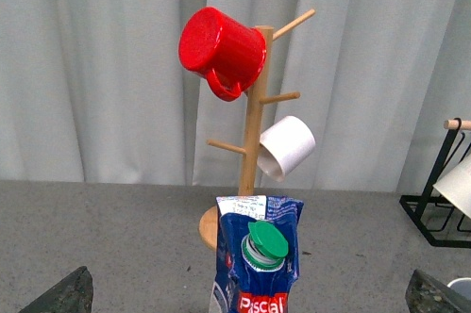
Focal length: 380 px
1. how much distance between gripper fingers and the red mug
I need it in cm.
About 32.9 cm.
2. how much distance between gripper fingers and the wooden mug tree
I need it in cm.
About 39.3 cm.
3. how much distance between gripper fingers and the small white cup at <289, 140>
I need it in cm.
About 43.0 cm.
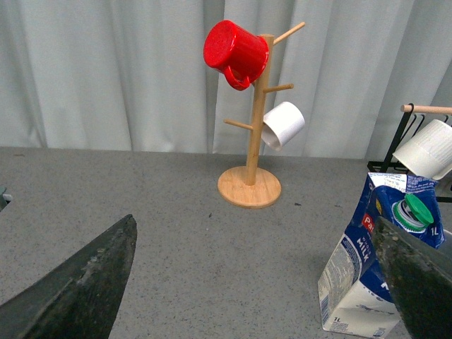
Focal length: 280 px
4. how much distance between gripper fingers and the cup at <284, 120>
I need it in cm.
About 43.1 cm.
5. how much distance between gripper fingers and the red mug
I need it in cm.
About 33.0 cm.
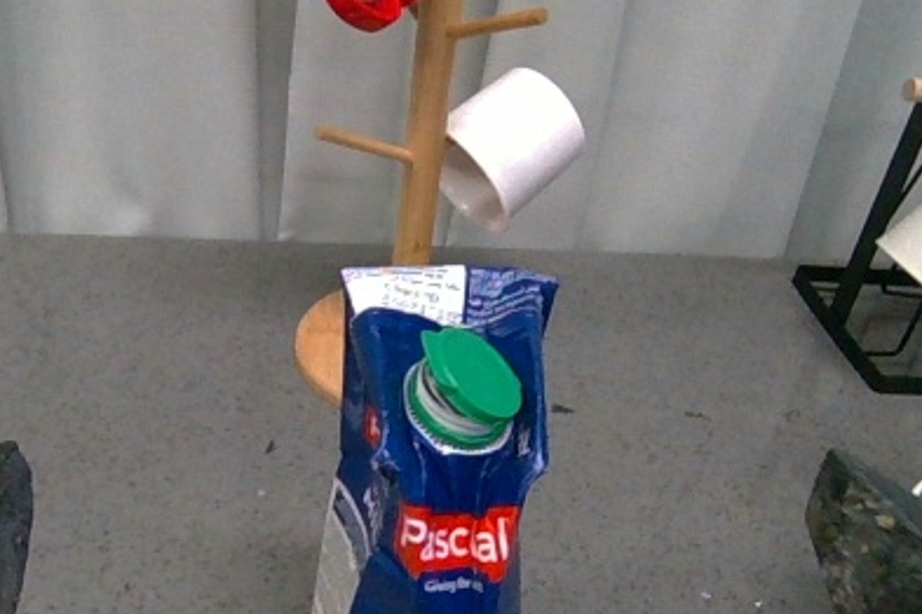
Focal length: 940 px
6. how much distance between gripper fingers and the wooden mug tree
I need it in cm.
About 39.4 cm.
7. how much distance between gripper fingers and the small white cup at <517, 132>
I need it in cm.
About 43.0 cm.
